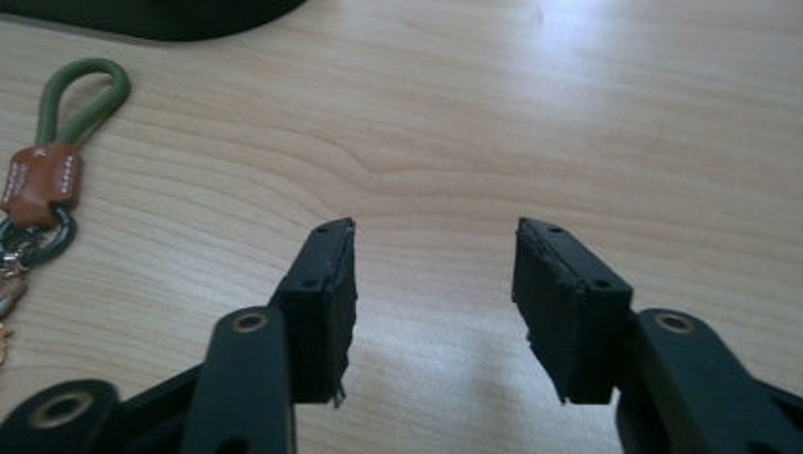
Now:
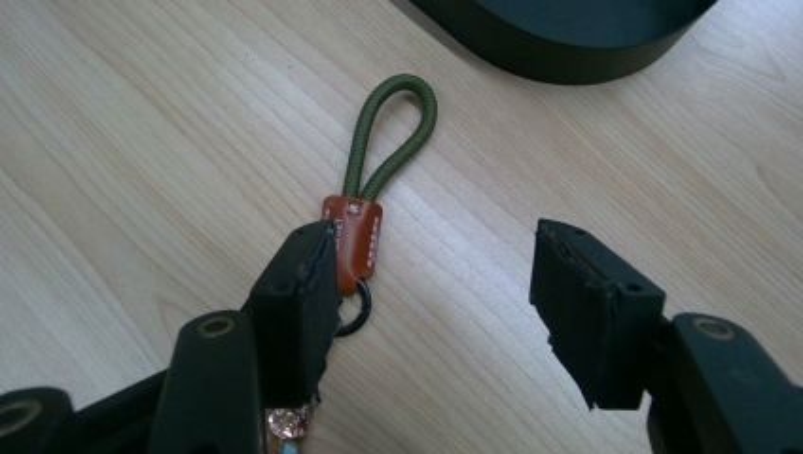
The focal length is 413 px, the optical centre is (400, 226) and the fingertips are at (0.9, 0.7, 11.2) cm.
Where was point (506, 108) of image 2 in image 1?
[194, 60]
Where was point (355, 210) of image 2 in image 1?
[41, 153]
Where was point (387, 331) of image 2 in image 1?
[97, 242]
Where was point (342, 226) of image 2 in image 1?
[27, 168]
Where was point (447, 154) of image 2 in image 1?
[144, 103]
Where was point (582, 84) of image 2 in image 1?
[256, 26]
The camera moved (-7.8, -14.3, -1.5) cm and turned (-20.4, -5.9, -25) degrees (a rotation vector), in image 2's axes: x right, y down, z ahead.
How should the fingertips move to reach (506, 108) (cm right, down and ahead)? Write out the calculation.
Match in image 1: (194, 60)
Lens distortion: small
Without the rotation = (194, 60) rotated by (20.4, 5.9, 25) degrees = (339, -223)
Parallax in y = -223 - 108 = -331 px
Pixels from centre = -223 - 226 = -449 px
Depth = (focal length · move down - pixels from centre · move ahead) / parallax = (413 · (-14.3) - (-449) · (-1.5)) / (-331) = (-5905.9 - 673.5) / (-331) = -6579.4 / (-331) = 19.9 cm
Right of the camera = (x - centre x) · depth / focal length = (506 - 400) · 19.9 / 413 = 5.1 cm
Down from the camera = (y - centre y) · depth / focal length = (108 - 226) · 19.9 / 413 = -5.7 cm
Offset = (right, down, depth) - fingertips = (5.1, -5.7, 19.9) - (0.9, 0.7, 11.2) = (4.2, -6.4, 8.7) cm
Would the fingertips close on that exact spot? no
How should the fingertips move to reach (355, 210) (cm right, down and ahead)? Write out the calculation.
Match in image 1: (41, 153)
Lens distortion: small
Without the rotation = (41, 153) rotated by (20.4, 5.9, 25) degrees = (148, -164)
Parallax in y = -164 - 210 = -374 px
Pixels from centre = -164 - 226 = -390 px
Depth = (focal length · move down - pixels from centre · move ahead) / parallax = (413 · (-14.3) - (-390) · (-1.5)) / (-374) = (-5905.9 - 585) / (-374) = -6490.9 / (-374) = 17.4 cm
Right of the camera = (x - centre x) · depth / focal length = (355 - 400) · 17.4 / 413 = -1.9 cm
Down from the camera = (y - centre y) · depth / focal length = (210 - 226) · 17.4 / 413 = -0.7 cm
Offset = (right, down, depth) - fingertips = (-1.9, -0.7, 17.4) - (0.9, 0.7, 11.2) = (-2.8, -1.4, 6.2) cm
Would the fingertips close on that exact spot? no
